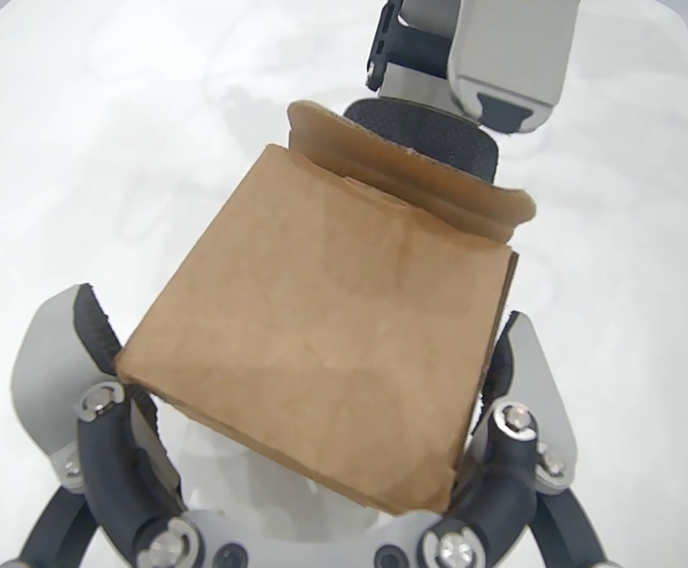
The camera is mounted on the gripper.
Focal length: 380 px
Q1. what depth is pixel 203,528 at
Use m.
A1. 0.058 m

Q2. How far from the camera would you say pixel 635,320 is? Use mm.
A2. 208 mm

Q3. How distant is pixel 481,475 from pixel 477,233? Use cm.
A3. 6.3 cm

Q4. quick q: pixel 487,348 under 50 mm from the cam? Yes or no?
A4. No

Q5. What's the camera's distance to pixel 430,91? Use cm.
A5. 13.5 cm

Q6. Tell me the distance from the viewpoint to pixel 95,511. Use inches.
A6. 2.4 in

